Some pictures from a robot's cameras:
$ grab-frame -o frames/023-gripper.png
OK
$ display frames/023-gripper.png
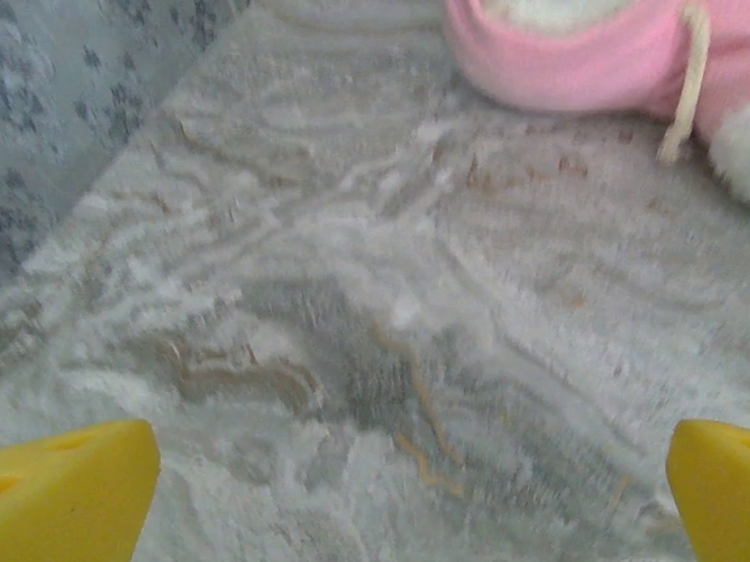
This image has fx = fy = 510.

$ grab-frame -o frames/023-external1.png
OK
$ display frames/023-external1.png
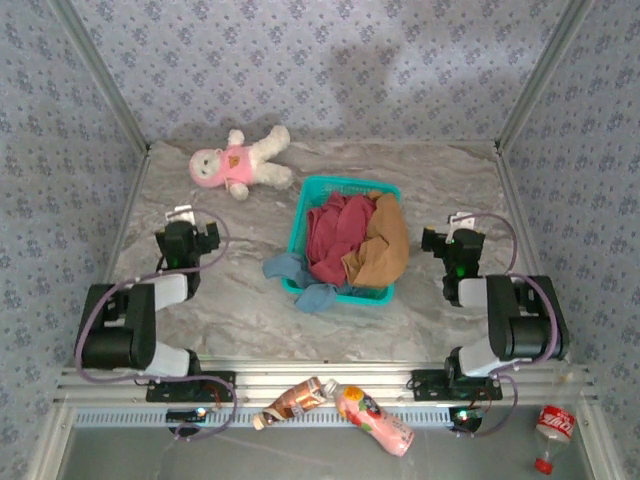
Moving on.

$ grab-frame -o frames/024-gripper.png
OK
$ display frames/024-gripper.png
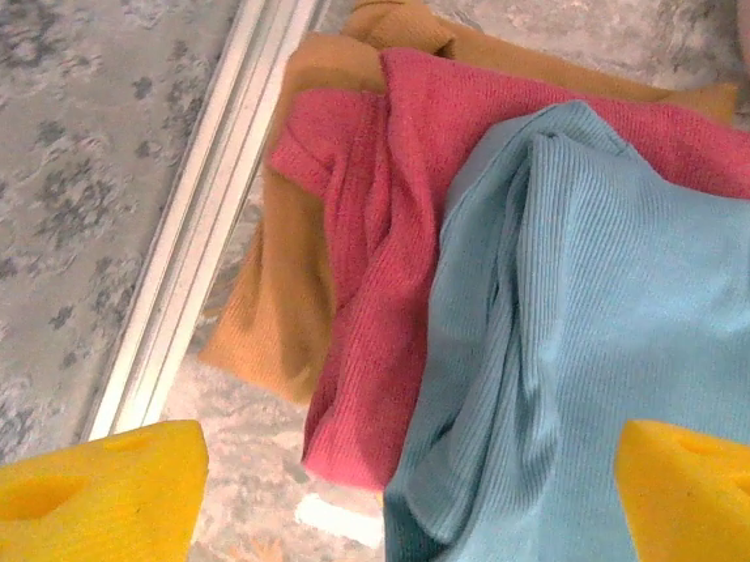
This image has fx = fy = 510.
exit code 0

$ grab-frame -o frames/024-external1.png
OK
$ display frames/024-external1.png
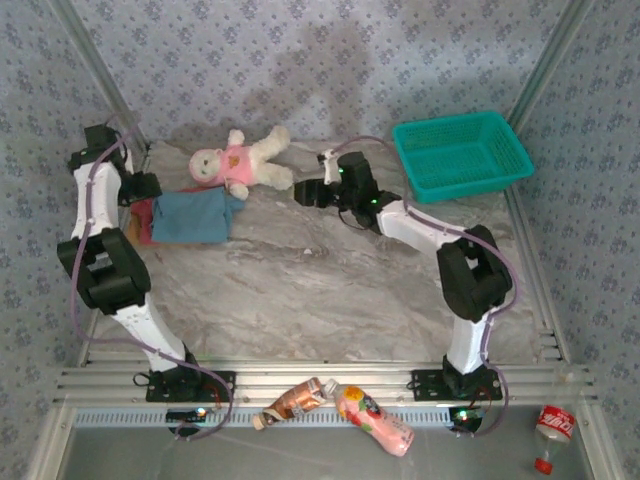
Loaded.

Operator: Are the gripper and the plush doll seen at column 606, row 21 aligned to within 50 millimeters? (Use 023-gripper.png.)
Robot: No
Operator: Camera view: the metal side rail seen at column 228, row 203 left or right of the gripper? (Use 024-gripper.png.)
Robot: Left
